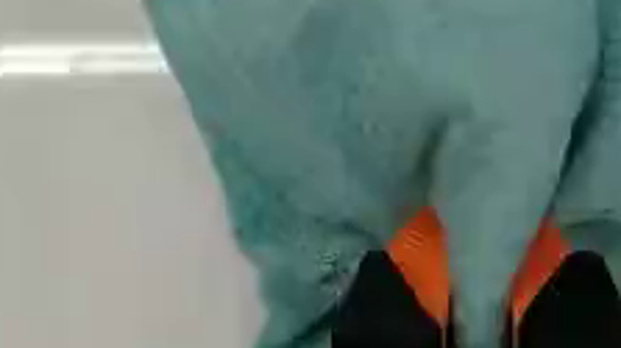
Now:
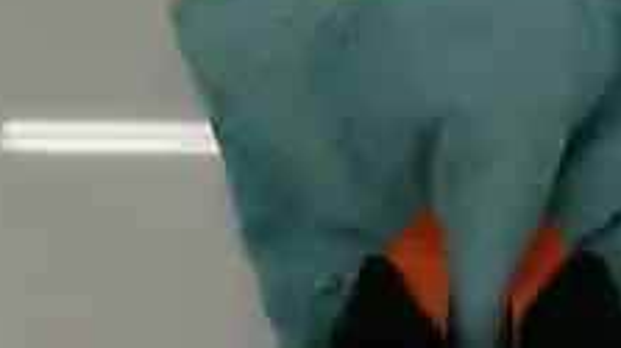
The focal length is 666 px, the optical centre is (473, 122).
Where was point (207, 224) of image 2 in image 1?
out of view
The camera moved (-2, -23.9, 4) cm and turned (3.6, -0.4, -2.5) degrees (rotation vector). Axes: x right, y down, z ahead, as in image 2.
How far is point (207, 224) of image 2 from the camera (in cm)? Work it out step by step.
Same point in image 1: out of view, so can't triangulate
Depth by eye: about 21.9 cm
